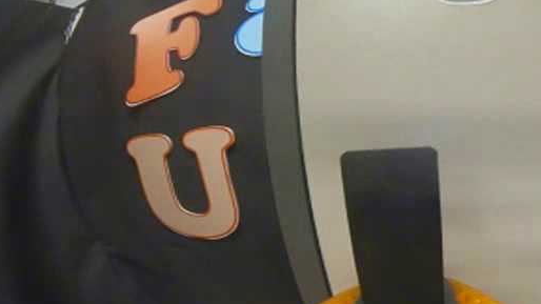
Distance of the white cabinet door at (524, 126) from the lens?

11.3 centimeters

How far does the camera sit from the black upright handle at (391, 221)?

10.0 centimeters

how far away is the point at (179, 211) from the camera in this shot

81.8 centimeters

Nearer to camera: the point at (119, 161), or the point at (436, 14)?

the point at (436, 14)

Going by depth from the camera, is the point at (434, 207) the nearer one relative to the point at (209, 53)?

yes

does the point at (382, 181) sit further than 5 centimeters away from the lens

yes

